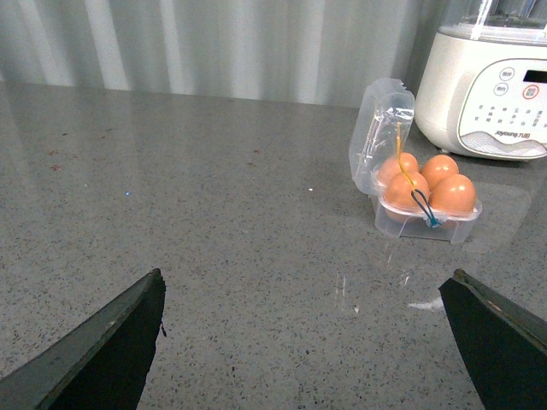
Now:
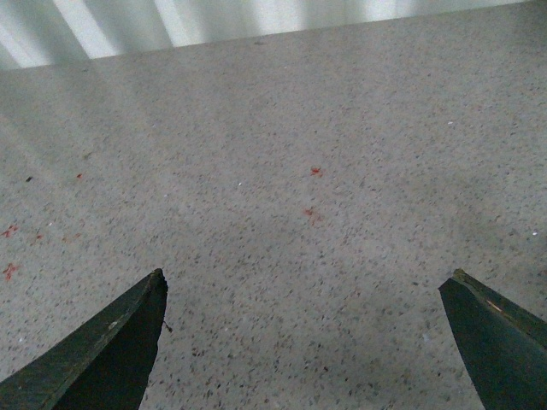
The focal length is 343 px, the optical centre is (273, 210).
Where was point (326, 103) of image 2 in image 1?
[267, 130]
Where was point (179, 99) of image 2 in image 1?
[174, 115]
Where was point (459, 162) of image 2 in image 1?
[331, 157]
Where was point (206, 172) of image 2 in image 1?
[190, 145]
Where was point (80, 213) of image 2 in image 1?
[105, 151]
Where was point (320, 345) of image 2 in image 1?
[246, 202]
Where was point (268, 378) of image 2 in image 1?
[218, 210]
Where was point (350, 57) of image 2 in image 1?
[286, 115]
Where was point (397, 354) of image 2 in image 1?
[283, 207]
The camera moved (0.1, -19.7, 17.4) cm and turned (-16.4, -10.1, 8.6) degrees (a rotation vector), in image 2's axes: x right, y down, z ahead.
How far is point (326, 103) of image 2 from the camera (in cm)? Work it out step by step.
In image 1: (267, 130)
Lens distortion: small
Corrected for the turn = (267, 130) rotated by (16.4, 10.1, -8.6) degrees = (309, 12)
Shift in y = 12 - 103 = -91 px
Pixels from centre = 12 - 210 = -198 px
Depth = (focal length * move down - pixels from centre * move ahead) / shift = (343 * (-19.7) - (-198) * 17.4) / (-91) = (-6757.1 - (-3445.2)) / (-91) = -3311.9 / (-91) = 36.4 cm
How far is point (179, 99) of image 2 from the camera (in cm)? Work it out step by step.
In image 1: (174, 115)
Lens distortion: small
Corrected for the turn = (174, 115) rotated by (16.4, 10.1, -8.6) degrees = (207, 17)
Shift in y = 17 - 99 = -82 px
Pixels from centre = 17 - 210 = -193 px
Depth = (focal length * move down - pixels from centre * move ahead) / shift = (343 * (-19.7) - (-193) * 17.4) / (-82) = (-6757.1 - (-3358.2)) / (-82) = -3398.9 / (-82) = 41.5 cm
